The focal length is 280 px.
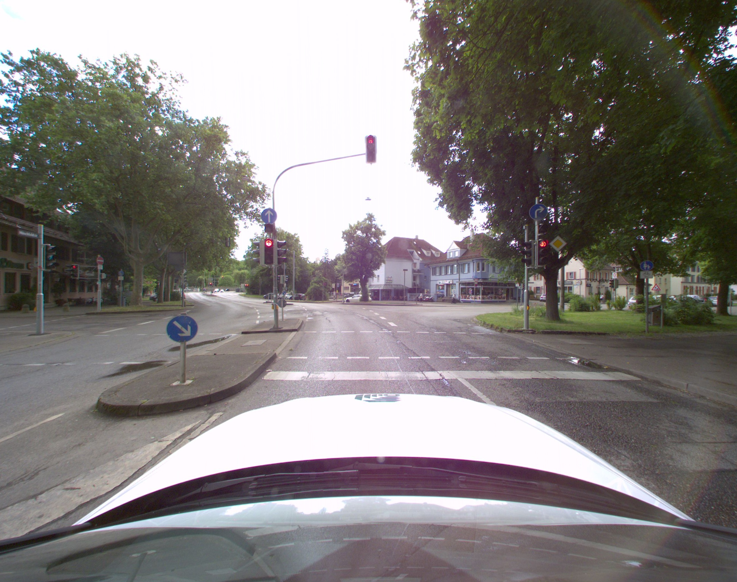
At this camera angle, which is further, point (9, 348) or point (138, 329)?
point (138, 329)

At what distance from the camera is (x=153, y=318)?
17.0 meters

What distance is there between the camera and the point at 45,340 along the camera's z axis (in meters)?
9.19

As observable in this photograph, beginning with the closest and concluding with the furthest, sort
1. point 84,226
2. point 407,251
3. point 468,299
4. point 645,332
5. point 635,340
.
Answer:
1. point 635,340
2. point 645,332
3. point 84,226
4. point 468,299
5. point 407,251

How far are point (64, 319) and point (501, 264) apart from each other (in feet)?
88.1

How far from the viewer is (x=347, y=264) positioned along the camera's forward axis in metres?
35.4

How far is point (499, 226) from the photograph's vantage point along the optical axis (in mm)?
16357

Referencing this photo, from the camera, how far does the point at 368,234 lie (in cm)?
3623

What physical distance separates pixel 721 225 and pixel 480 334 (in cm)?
1423

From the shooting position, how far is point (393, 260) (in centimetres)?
5736

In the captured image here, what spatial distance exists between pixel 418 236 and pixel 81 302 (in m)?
57.9

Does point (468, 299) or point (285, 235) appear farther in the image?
point (285, 235)

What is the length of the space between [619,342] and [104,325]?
21775 millimetres

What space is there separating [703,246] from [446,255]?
3845 cm

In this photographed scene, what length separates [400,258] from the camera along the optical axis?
5745 centimetres

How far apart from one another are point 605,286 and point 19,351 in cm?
6931

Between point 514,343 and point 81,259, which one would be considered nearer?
point 514,343

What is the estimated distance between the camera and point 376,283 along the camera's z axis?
59966 millimetres

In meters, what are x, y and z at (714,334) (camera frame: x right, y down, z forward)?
(13.69, 1.78, 11.08)

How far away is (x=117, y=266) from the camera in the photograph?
2756 cm

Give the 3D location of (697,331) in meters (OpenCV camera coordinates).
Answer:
(13.65, 1.77, 11.65)

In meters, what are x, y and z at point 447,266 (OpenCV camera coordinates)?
(13.45, -4.21, 50.37)

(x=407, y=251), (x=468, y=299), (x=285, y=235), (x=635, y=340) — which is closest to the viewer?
(x=635, y=340)
